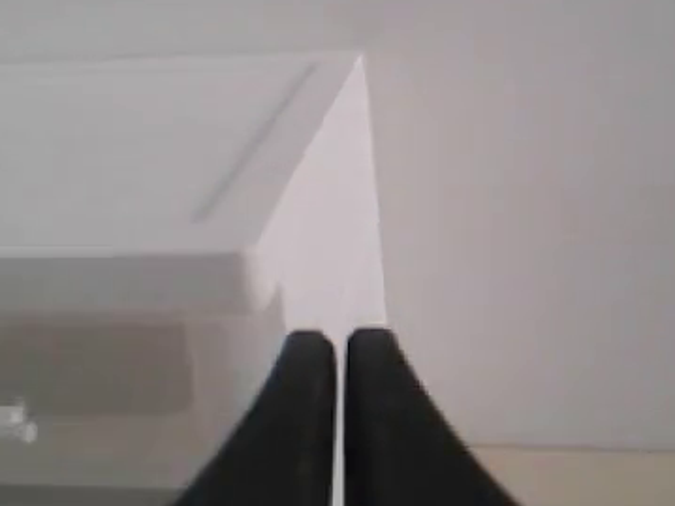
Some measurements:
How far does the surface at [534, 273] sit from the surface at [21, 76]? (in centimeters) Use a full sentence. The vector from the surface at [21, 76] to the surface at [534, 273] has a length of 29.6 cm.
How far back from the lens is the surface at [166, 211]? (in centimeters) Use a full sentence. Looking through the camera, the surface at [166, 211] is about 28.7 cm away.
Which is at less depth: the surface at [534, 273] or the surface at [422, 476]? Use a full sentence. Between the surface at [422, 476] and the surface at [534, 273], the nearer to the camera turns out to be the surface at [422, 476].
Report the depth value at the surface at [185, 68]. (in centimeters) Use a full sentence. The camera is separated from the surface at [185, 68] by 48.1 cm.
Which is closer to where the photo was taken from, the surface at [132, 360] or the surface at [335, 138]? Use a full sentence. When the surface at [132, 360] and the surface at [335, 138] are compared by distance to the camera, the closer is the surface at [132, 360].
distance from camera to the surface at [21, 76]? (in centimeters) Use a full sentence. From where the picture was taken, the surface at [21, 76] is about 49.1 cm away.
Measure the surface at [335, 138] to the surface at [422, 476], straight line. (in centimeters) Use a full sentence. The estimated distance from the surface at [422, 476] to the surface at [335, 138] is 30.4 cm.
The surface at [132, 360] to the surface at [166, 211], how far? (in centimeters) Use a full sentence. The surface at [166, 211] lies at a distance from the surface at [132, 360] of about 4.6 cm.
